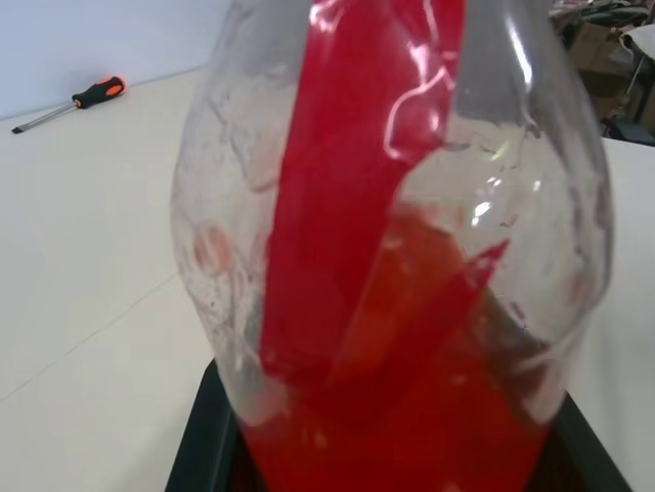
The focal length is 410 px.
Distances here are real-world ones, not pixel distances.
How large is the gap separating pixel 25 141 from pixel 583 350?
566 millimetres

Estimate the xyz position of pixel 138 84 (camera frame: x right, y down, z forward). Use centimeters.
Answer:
(-30.0, -25.9, 63.1)

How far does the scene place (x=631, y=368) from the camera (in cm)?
23.3

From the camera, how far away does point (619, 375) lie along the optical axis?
22.8cm

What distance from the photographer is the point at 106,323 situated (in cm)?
24.6

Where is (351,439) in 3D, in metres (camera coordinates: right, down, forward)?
(0.005, 0.042, 0.087)

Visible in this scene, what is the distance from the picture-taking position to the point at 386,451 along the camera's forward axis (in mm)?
88

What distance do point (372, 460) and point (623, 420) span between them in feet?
0.632

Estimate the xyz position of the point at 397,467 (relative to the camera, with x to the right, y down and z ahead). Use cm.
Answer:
(1.5, 4.8, 8.7)

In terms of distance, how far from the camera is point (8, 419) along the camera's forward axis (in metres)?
0.196

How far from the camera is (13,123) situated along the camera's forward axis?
490mm

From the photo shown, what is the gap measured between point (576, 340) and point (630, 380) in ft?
0.194

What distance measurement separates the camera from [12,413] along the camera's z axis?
198 mm

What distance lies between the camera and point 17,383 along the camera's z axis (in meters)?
0.210

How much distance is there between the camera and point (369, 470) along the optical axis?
0.278 feet
